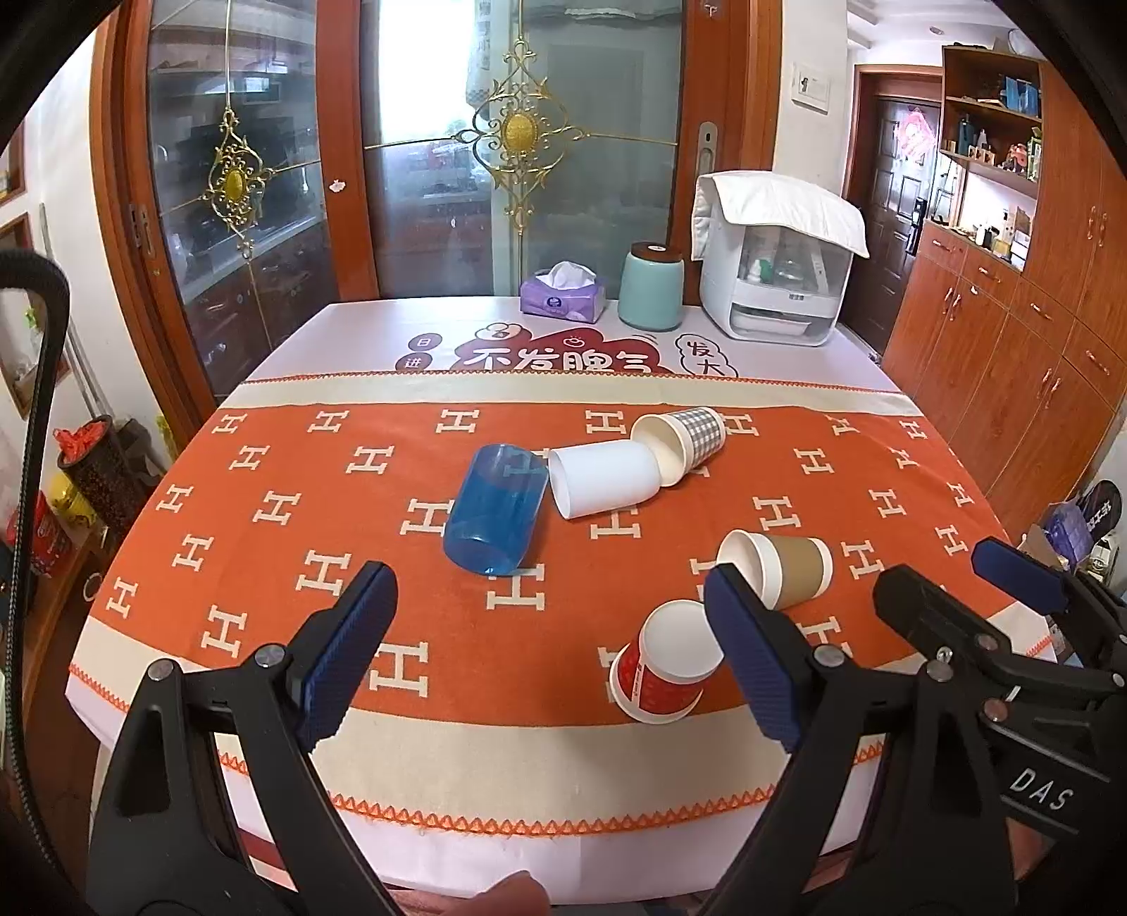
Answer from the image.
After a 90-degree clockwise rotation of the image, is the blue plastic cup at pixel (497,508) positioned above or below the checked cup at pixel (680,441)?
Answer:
above
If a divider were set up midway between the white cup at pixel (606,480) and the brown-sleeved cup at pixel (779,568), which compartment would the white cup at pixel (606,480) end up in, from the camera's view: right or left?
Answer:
left
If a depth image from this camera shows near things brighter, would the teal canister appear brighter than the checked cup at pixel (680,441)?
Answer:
no
